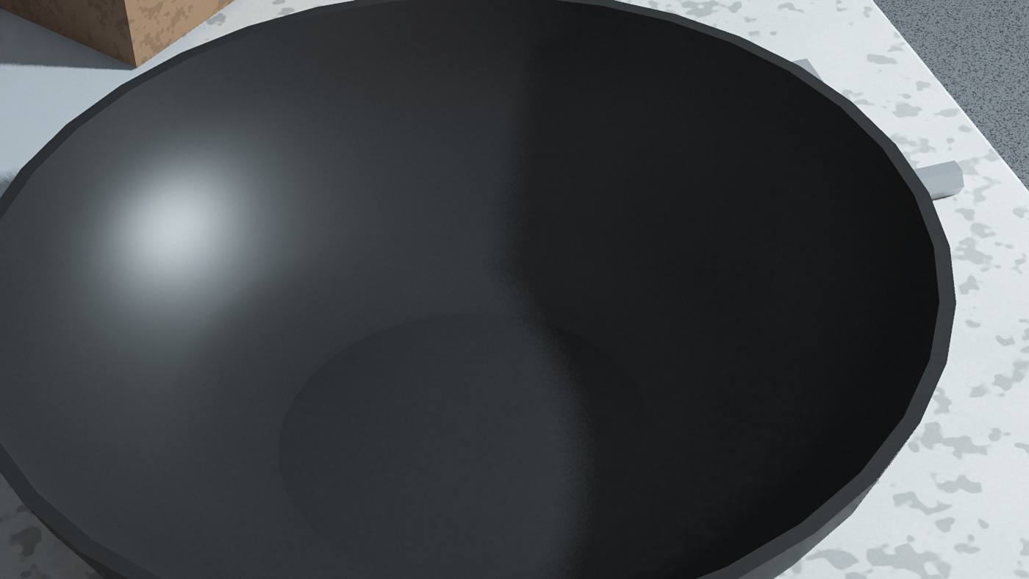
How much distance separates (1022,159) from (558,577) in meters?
1.677

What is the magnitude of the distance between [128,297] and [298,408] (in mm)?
42

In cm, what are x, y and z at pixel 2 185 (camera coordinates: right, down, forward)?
(-12.1, -2.5, 49.6)

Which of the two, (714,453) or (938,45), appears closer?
(714,453)

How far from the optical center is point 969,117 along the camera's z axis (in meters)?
2.045

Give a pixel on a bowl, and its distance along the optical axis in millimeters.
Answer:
(464, 303), 454 millimeters

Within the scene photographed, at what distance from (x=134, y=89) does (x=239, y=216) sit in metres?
0.036

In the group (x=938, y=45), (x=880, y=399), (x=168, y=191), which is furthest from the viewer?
(x=938, y=45)

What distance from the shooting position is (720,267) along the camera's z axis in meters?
0.443

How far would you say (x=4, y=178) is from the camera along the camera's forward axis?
498 millimetres

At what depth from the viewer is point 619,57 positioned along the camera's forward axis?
1.502 feet

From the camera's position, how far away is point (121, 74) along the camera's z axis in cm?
52.9

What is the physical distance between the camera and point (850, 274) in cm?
41.8

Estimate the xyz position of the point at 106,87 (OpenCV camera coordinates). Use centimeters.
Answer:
(-10.2, -5.1, 52.5)

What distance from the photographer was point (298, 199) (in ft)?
1.506

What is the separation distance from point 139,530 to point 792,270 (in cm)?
14.2

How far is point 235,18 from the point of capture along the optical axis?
0.549 metres

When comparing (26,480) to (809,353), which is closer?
(26,480)
